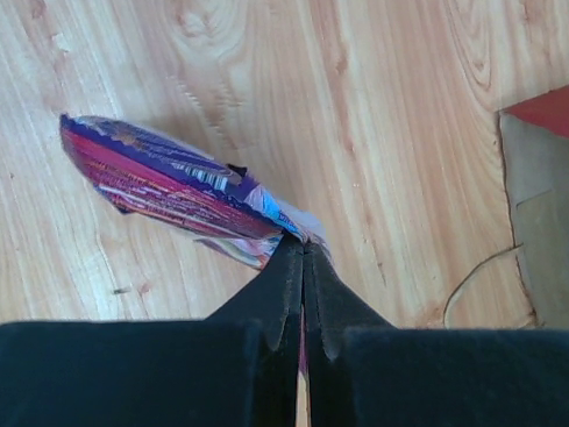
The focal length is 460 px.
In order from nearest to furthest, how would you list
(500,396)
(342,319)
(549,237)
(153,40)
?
1. (500,396)
2. (342,319)
3. (153,40)
4. (549,237)

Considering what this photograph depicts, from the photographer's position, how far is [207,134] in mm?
289

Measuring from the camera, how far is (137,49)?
0.27 meters

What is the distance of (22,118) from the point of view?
25.9 centimetres

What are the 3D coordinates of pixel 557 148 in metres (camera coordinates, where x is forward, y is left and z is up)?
(0.369, -0.231, 0.055)

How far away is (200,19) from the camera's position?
0.903ft

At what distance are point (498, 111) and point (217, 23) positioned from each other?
22.5 cm

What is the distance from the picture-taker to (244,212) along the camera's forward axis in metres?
0.13

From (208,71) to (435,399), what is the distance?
0.28 m

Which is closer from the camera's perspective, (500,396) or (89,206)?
(500,396)

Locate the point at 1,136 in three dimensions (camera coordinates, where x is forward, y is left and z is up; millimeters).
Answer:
(258, 158, 43)

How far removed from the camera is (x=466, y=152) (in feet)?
1.13

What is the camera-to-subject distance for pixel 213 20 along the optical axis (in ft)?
0.91

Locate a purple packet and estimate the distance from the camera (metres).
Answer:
[164,183], 0.133 metres

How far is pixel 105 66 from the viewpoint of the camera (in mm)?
266

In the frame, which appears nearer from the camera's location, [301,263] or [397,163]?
[301,263]

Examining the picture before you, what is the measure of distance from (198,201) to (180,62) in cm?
17.2

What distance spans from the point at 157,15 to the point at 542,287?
376mm
